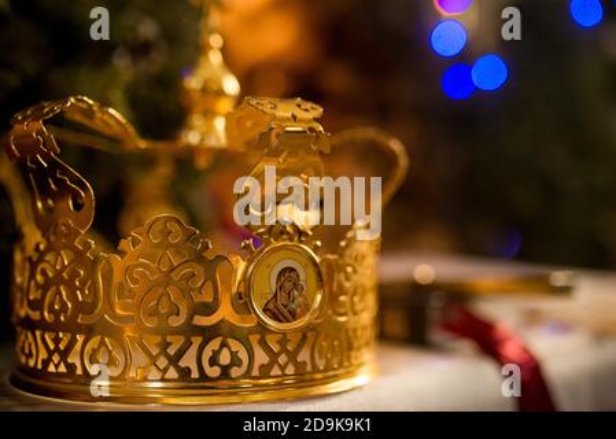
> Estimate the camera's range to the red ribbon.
90.7cm
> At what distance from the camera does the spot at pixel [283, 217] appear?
80.6cm
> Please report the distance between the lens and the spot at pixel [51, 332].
80.5cm
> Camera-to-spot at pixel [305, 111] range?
80.8cm
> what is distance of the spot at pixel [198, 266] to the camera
79.0cm
